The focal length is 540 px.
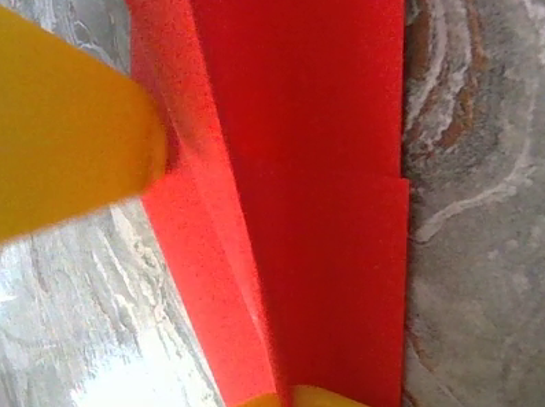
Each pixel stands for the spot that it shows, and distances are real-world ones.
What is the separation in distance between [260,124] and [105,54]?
0.092 m

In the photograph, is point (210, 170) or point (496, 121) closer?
point (496, 121)

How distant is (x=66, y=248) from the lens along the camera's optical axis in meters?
0.202

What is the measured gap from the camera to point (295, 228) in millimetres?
91

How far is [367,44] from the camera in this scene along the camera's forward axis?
8.0cm

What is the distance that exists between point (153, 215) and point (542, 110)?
9.8 cm

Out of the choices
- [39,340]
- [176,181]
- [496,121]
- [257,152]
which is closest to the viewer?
[496,121]

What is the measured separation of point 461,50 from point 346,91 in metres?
0.018

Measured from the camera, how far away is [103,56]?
16.6cm

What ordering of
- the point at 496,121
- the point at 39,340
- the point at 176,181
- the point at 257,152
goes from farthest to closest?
the point at 39,340 → the point at 176,181 → the point at 257,152 → the point at 496,121

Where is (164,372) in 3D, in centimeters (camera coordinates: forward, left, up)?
(14.5, 2.9, -4.6)

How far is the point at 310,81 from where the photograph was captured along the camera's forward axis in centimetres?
8.8

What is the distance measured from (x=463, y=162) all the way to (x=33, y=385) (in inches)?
9.46

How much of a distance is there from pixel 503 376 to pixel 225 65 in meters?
0.068

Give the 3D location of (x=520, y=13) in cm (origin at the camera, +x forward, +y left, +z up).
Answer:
(6.6, -3.1, 2.4)

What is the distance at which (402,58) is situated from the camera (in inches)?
3.08

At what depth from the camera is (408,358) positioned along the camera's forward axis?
8.1cm

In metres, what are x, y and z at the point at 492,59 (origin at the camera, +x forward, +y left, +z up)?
(0.069, -0.029, 0.019)

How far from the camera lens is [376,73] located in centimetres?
8.0

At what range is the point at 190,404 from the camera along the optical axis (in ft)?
0.444

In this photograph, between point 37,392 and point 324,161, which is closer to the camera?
point 324,161

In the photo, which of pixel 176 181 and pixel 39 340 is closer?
pixel 176 181
